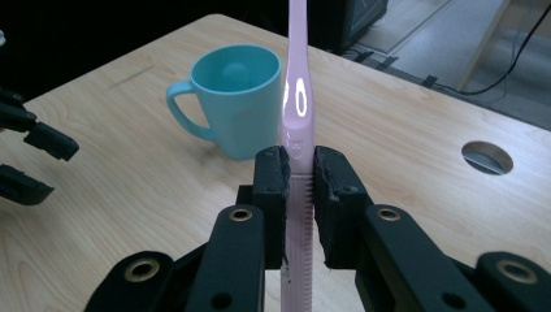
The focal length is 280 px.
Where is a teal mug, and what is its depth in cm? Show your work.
Location: (234, 82)
Edges: (224, 47), (224, 151)
Size in pixels = 151 - 47 = 104 px
Physical size ≈ 11.2 cm
Distance from the camera = focal length · physical size / size in pixels = 280 · 11.2 / 104 = 30.2 cm
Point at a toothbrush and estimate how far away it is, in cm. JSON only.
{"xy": [296, 112], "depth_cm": 9.4}
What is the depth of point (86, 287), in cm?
24.1
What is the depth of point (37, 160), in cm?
34.2
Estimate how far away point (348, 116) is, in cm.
36.5
